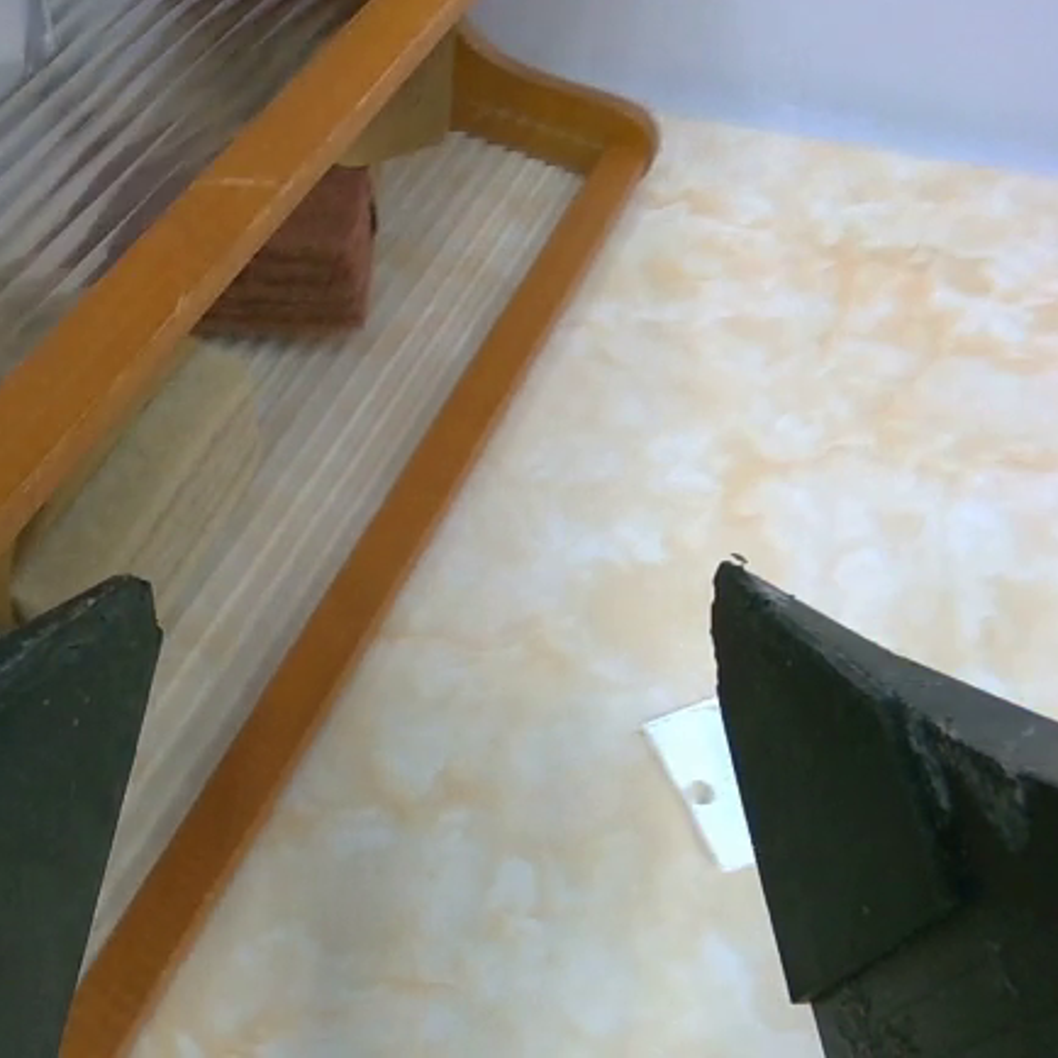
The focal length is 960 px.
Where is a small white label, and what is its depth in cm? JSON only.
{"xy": [688, 739], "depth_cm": 31.3}
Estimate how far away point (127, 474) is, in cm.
28.3
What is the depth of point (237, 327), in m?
0.382
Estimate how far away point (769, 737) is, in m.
0.122
